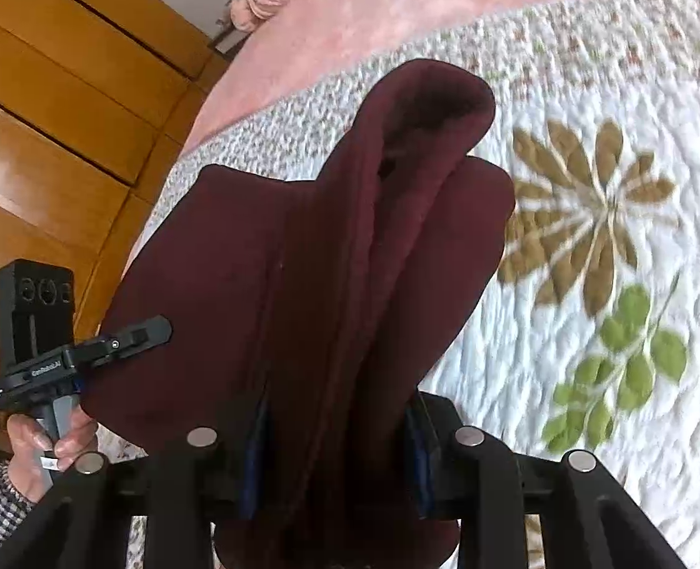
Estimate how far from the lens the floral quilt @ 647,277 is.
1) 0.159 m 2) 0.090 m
1
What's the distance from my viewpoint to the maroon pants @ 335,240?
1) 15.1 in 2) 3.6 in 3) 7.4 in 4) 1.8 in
2
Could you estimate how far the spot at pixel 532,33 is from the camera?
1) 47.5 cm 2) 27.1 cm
2
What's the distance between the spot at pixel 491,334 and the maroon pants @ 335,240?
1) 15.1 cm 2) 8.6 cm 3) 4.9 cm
1
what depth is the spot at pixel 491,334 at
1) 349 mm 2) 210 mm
2
